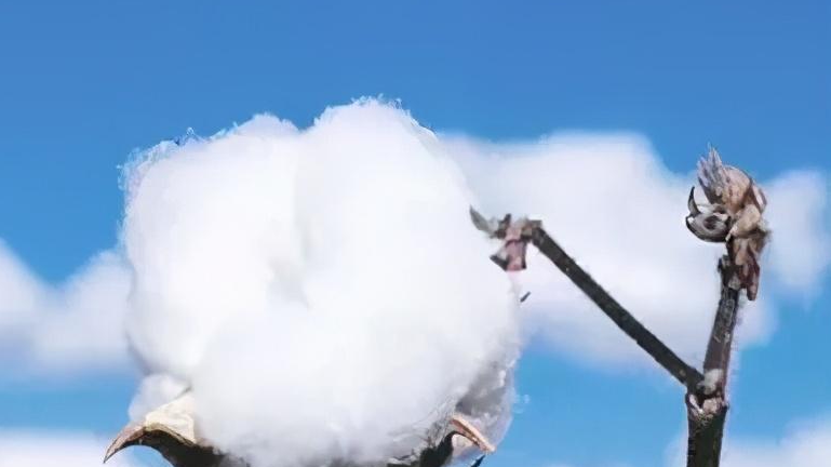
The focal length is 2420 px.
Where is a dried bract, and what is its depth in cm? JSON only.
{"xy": [731, 216], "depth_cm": 38.4}
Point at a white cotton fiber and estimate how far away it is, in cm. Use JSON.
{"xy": [316, 289], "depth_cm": 43.8}
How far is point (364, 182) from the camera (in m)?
0.44
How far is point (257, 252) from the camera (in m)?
0.45
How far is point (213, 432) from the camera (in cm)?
43.9
